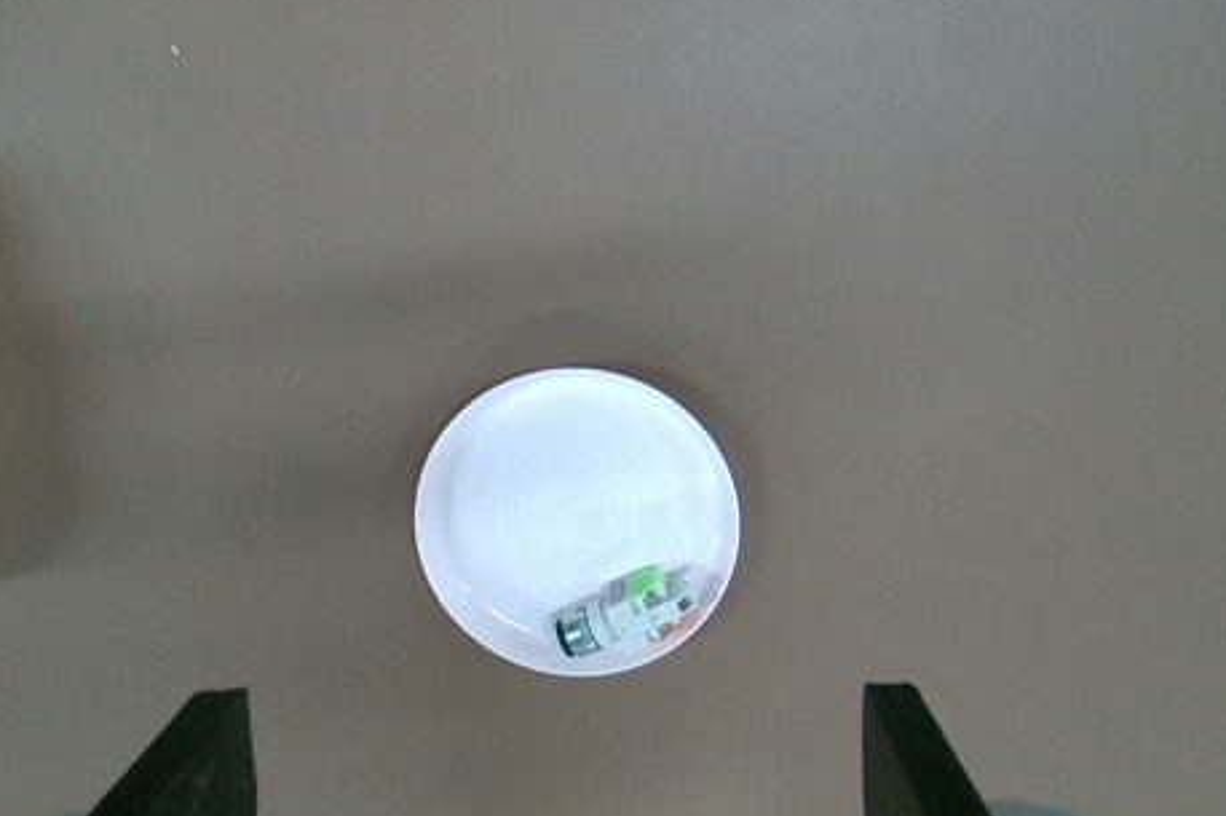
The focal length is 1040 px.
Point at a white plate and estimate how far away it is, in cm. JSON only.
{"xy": [571, 482], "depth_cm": 58.7}
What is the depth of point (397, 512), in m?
0.603
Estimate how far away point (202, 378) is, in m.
0.593
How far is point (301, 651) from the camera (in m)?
0.622
